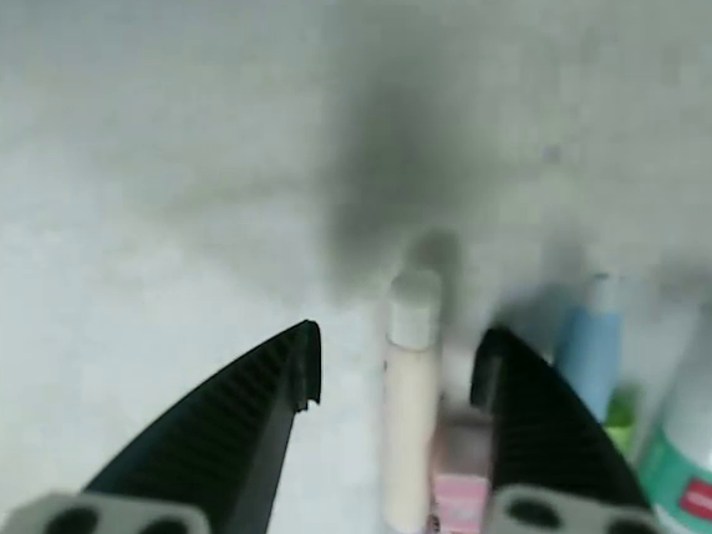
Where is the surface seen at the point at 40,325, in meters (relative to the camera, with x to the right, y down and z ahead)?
(-0.090, 0.017, 0.161)

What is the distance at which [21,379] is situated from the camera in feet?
0.573

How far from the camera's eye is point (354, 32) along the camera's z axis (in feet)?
0.319

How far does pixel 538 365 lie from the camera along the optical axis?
0.376 ft

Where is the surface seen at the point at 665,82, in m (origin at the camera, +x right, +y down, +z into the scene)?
(0.048, -0.029, 0.088)

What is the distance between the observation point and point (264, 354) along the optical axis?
116 millimetres

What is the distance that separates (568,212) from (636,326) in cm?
2.7

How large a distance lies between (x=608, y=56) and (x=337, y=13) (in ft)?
0.146

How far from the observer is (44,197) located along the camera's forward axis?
0.138 m

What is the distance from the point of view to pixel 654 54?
86 millimetres

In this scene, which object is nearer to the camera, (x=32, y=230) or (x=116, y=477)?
(x=116, y=477)

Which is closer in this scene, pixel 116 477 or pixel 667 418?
pixel 116 477

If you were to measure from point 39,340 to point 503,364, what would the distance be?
0.433ft

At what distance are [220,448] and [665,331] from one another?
0.084 metres

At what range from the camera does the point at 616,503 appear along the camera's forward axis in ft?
0.270

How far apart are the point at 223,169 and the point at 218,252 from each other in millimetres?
21

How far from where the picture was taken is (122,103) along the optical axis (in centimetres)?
11.7

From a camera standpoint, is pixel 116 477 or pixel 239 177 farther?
pixel 239 177

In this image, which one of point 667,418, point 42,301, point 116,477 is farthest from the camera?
point 42,301

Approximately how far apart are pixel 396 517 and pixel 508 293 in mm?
69

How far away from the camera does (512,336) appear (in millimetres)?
121

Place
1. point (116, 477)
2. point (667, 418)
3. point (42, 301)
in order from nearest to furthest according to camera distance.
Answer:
point (116, 477), point (667, 418), point (42, 301)

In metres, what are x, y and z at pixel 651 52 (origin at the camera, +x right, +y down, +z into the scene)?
(0.045, -0.033, 0.086)
